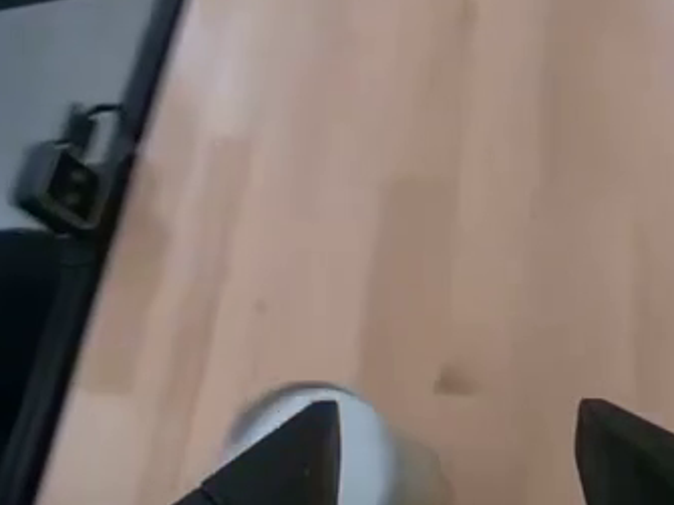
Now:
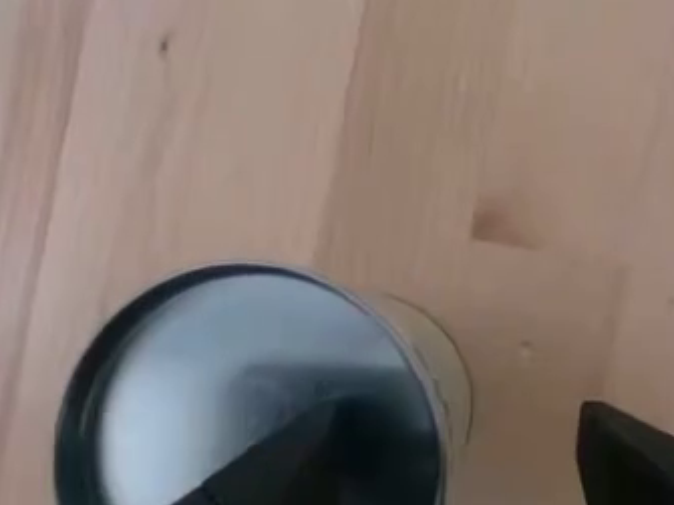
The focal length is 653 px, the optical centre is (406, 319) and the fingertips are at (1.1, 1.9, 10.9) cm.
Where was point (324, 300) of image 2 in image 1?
[351, 402]
